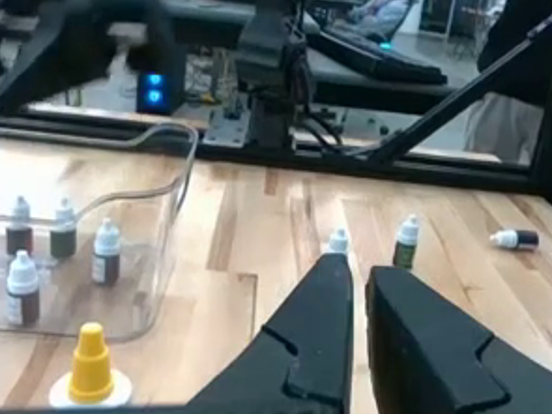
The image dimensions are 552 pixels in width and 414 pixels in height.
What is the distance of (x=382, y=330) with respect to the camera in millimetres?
87

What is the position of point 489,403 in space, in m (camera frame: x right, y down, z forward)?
(0.021, 0.019, 0.059)

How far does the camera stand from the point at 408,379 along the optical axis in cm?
7.6

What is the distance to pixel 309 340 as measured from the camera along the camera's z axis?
7.3 centimetres

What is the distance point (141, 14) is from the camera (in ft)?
1.253

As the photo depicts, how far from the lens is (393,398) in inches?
3.26

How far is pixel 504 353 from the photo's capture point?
0.229 ft

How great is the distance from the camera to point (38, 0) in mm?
359

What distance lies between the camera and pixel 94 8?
14.26 inches

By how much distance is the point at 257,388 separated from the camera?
62mm
